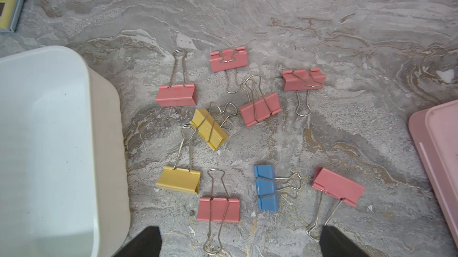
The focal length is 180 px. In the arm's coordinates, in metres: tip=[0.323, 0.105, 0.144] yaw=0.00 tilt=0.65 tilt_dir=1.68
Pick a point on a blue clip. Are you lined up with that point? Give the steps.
Blue clip: pixel (268, 203)
Where the gripper would land if lowered straight down: (251, 197)
Gap right in the image ≈ 0.020 m
Gap up in the image ≈ -0.004 m
Image right, in the arm's axes = (cos(yaw), sin(yaw)) = (cos(0.00), sin(0.00)) = (1.000, 0.000)
Image up, in the arm's axes = (-sin(yaw), cos(yaw)) = (0.000, 1.000)
Move = gap right × image right + gap up × image up = 0.020 × (1.000, 0.000) + (-0.004) × (0.000, 1.000) = (0.020, -0.004) m
Goal = tip + move = (0.323, 0.105) + (0.020, -0.004) = (0.343, 0.101) m
Distance to move = √(0.020² + (-0.004)²) = 0.02040 m
Lined up (within 0.02 m)? 0.02040 ≥ 0.02, so no
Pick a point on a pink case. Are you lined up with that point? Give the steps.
Pink case: pixel (450, 147)
Where the gripper would land if lowered straight down: (251, 197)
Gap right in the image ≈ 0.220 m
Gap up in the image ≈ 0.057 m
Image right, in the arm's axes = (cos(yaw), sin(yaw)) = (cos(0.00), sin(0.00)) = (1.000, 0.000)
Image up, in the arm's axes = (-sin(yaw), cos(yaw)) = (0.000, 1.000)
Move = gap right × image right + gap up × image up = 0.220 × (1.000, 0.000) + 0.057 × (0.000, 1.000) = (0.220, 0.057) m
Goal = tip + move = (0.323, 0.105) + (0.220, 0.057) = (0.543, 0.162) m
Distance to move = √(0.220² + 0.057²) = 0.227 m
Lined up (within 0.02 m)? 0.227 ≥ 0.02, so no
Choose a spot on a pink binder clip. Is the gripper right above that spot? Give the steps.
Pink binder clip: pixel (174, 95)
Where the gripper would land if lowered straight down: (251, 197)
Gap right in the image ≈ -0.103 m
Gap up in the image ≈ 0.124 m
Image right, in the arm's axes = (cos(yaw), sin(yaw)) = (cos(0.00), sin(0.00)) = (1.000, 0.000)
Image up, in the arm's axes = (-sin(yaw), cos(yaw)) = (0.000, 1.000)
Move = gap right × image right + gap up × image up = -0.103 × (1.000, 0.000) + 0.124 × (0.000, 1.000) = (-0.103, 0.124) m
Goal = tip + move = (0.323, 0.105) + (-0.103, 0.124) = (0.220, 0.229) m
Distance to move = √((-0.103)² + 0.124²) = 0.161 m
Lined up (within 0.02 m)? 0.161 ≥ 0.02, so no
